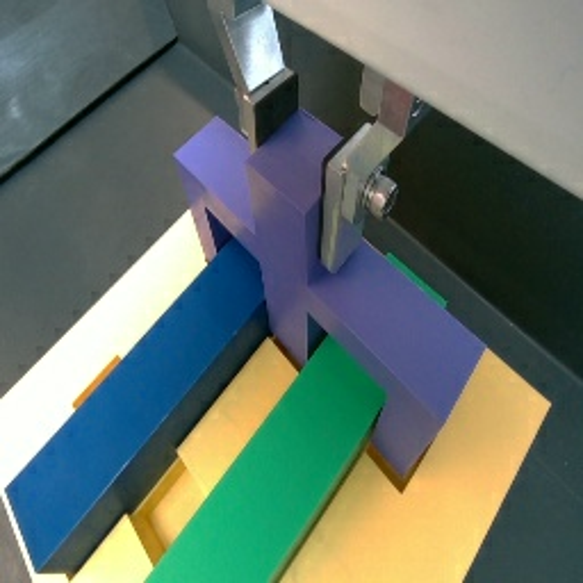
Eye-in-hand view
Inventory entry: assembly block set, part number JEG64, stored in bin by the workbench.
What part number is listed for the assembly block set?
The listed part number is JEG64.
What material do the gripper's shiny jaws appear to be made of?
Metal
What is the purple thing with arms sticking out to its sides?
A cross-shaped block
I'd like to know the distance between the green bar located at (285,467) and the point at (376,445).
About 60 mm
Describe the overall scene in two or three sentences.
A gripper with two metal jaws is holding a purple block with side arms over a pale yellow base. A long blue bar and a green bar lie side by side on the base, passing under the purple piece. The surroundings are dark grey.
